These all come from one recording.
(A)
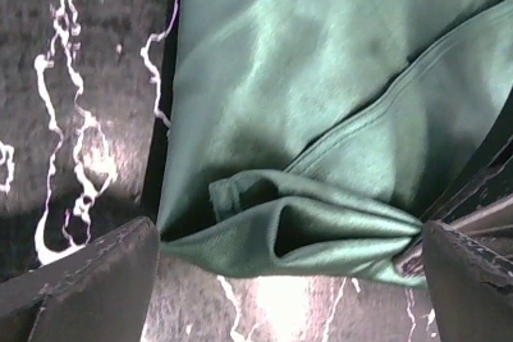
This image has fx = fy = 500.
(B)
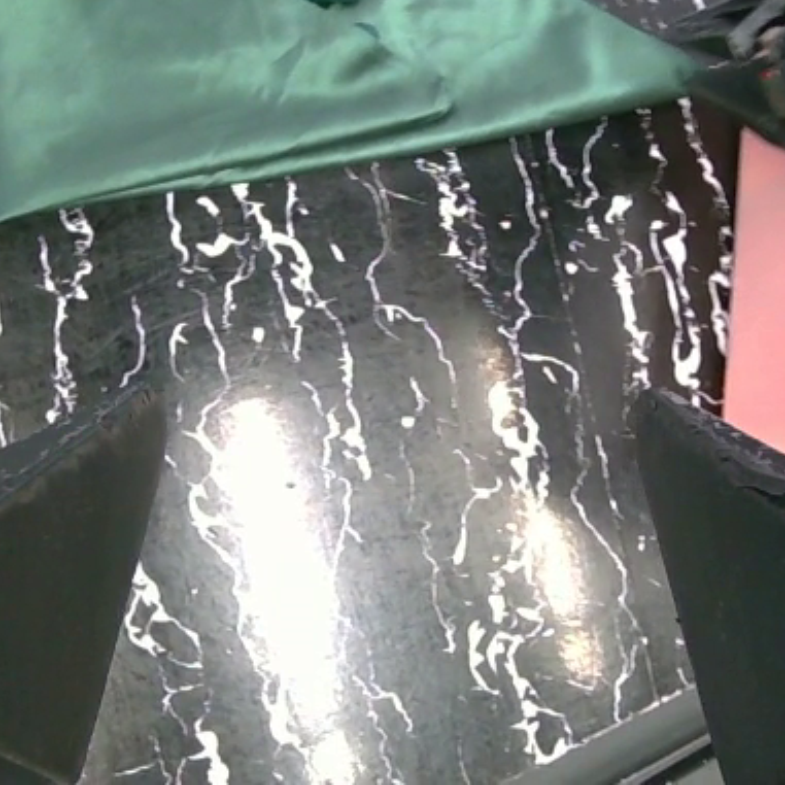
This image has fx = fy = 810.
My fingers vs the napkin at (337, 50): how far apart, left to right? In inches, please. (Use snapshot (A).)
Right 0.7 inches
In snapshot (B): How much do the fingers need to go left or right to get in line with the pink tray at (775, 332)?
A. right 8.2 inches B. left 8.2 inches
A.
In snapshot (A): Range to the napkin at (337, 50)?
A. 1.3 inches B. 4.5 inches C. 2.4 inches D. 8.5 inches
D.
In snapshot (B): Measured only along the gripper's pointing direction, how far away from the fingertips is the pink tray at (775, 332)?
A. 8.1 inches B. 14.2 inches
A.
